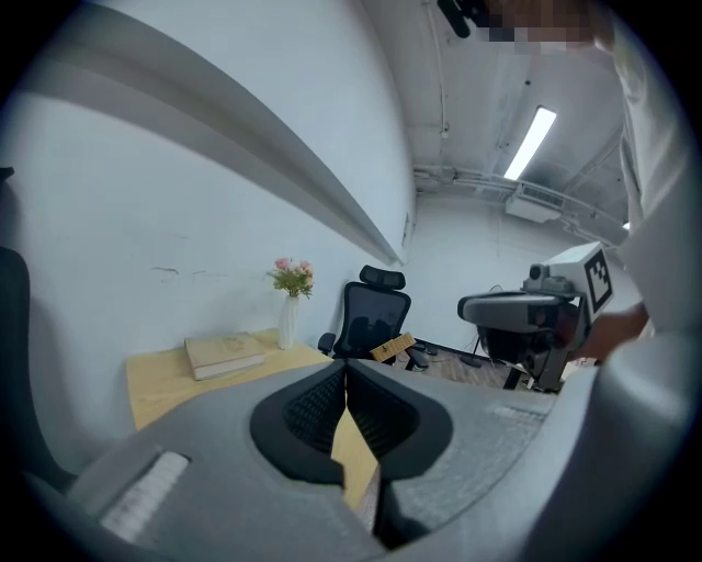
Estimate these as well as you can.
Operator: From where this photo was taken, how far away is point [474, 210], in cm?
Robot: Approximately 278.7 centimetres.
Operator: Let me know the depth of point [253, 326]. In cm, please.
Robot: Approximately 64.1 centimetres.
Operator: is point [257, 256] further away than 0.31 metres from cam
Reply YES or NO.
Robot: YES.
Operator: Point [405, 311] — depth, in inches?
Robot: Approximately 50.5 inches.
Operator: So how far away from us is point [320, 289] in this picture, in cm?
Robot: Approximately 106.4 centimetres.
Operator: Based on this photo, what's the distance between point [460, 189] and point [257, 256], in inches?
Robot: Approximately 150.9 inches.
